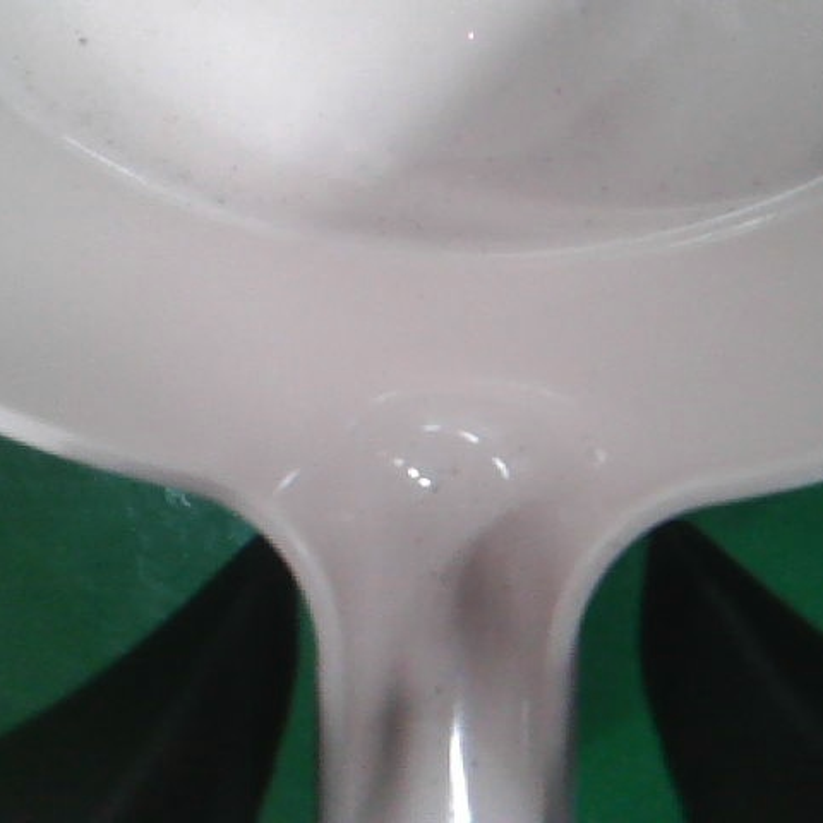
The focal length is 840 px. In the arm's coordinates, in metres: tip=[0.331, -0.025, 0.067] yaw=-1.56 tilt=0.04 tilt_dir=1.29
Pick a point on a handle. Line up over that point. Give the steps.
Handle: pixel (441, 684)
Spot straight below the gripper: (473, 585)
Offset right in the picture ≈ -0.004 m
Offset up in the picture ≈ 0.004 m
Picture right, in the arm's axes = (cos(yaw), sin(yaw)) = (cos(-1.56), sin(-1.56)) = (0.011, -1.000)
Picture up, in the arm's axes = (-sin(yaw), cos(yaw)) = (1.000, 0.011)
Move = offset right × picture right + offset up × picture up = -0.004 × (0.011, -1.000) + 0.004 × (1.000, 0.011) = (0.004, 0.004) m
Goal = tip + move = (0.331, -0.025) + (0.004, 0.004) = (0.335, -0.021) m
Distance to move = √(0.004² + 0.004²) = 0.006 m
Lined up before the move (within 0.02 m)? 0.006 < 0.02, so yes
